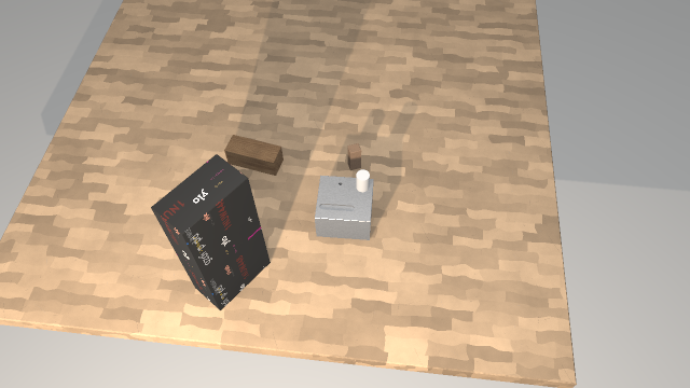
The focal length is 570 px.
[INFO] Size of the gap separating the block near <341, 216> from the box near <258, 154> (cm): 9.4
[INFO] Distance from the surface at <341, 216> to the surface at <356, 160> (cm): 14.3
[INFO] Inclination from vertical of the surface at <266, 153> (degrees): 90
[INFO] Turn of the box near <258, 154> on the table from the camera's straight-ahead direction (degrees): 72
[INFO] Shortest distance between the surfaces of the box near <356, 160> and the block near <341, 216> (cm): 5.7
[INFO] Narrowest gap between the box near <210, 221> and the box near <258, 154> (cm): 14.3
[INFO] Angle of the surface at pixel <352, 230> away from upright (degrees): 0
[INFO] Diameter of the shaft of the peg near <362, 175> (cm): 2.2
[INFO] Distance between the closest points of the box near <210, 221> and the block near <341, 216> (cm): 9.0
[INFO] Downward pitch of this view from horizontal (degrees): 57
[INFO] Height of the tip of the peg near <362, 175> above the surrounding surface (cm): 3.3
